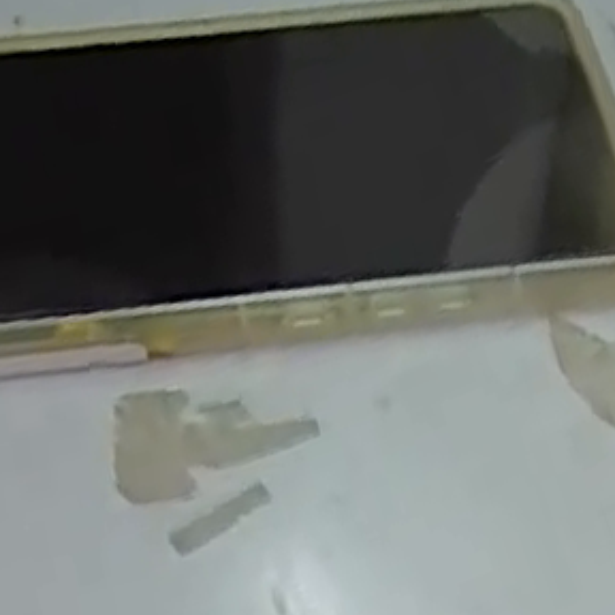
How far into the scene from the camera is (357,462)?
277 mm

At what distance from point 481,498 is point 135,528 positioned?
6.3 cm

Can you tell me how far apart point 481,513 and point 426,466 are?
0.045ft

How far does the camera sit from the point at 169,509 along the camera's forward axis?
0.887 ft

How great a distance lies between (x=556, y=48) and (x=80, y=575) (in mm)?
158

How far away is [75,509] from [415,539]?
0.202 feet

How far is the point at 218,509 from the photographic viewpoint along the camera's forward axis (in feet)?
0.89

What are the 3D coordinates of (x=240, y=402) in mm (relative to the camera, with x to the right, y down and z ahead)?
(-13, 18, 284)

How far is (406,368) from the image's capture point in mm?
287

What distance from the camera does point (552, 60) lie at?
327 millimetres

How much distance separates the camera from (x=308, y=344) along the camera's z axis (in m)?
0.29

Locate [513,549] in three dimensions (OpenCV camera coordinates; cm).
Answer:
(3.7, 4.3, 26.6)

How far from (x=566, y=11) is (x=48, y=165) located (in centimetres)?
12.5

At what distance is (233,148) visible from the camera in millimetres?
340

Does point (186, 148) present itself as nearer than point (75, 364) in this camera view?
No

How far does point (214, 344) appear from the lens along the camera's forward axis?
0.938 feet

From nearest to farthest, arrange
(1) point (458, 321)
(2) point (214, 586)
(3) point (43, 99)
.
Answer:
1. (2) point (214, 586)
2. (1) point (458, 321)
3. (3) point (43, 99)

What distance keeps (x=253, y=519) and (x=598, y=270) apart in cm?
8.4

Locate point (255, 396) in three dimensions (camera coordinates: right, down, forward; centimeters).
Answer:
(-1.0, 1.7, 28.5)

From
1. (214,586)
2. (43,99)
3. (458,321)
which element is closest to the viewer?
(214,586)

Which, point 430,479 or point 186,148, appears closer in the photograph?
point 430,479

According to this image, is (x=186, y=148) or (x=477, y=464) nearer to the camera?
(x=477, y=464)

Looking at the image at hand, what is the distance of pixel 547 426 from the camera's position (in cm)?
27.9
